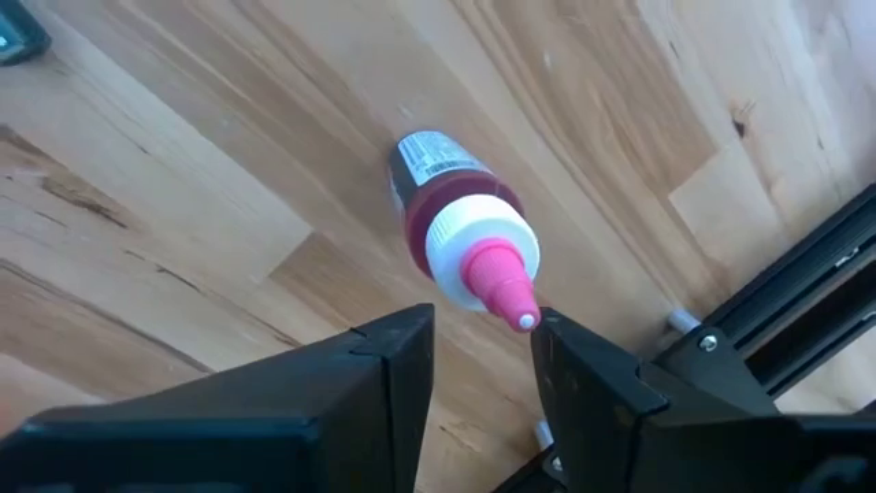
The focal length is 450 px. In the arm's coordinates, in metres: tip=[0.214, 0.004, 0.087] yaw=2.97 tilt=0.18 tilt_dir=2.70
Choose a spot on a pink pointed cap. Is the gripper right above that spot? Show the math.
Pink pointed cap: at (494, 275)
Spot straight below the gripper: (488, 318)
Gap right in the picture ≈ -0.001 m
Gap up in the picture ≈ 0.016 m
Picture right, in the arm's axes = (cos(yaw), sin(yaw)) = (cos(2.97), sin(2.97)) = (-0.985, 0.171)
Picture up, in the arm's axes = (-sin(yaw), cos(yaw)) = (-0.171, -0.985)
Move = gap right · picture right + gap up · picture up = -0.001 · (-0.985, 0.171) + 0.016 · (-0.171, -0.985) = (-0.002, -0.016) m
Goal = tip + move = (0.214, 0.004) + (-0.002, -0.016) = (0.212, -0.012) m
Distance to move = √((-0.002)² + (-0.016)²) = 0.016 m
Lined up (within 0.02 m)? 0.016 < 0.02, so yes
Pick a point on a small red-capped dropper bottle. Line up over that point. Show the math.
Small red-capped dropper bottle: at (470, 234)
Spot straight below the gripper: (488, 318)
Gap right in the picture ≈ -0.005 m
Gap up in the picture ≈ 0.022 m
Picture right, in the arm's axes = (cos(yaw), sin(yaw)) = (cos(2.97), sin(2.97)) = (-0.985, 0.171)
Picture up, in the arm's axes = (-sin(yaw), cos(yaw)) = (-0.171, -0.985)
Move = gap right · picture right + gap up · picture up = -0.005 · (-0.985, 0.171) + 0.022 · (-0.171, -0.985) = (0.001, -0.023) m
Goal = tip + move = (0.214, 0.004) + (0.001, -0.023) = (0.215, -0.019) m
Distance to move = √(0.001² + (-0.023)²) = 0.023 m
Lined up to begin with (within 0.02 m)? 0.023 ≥ 0.02, so no
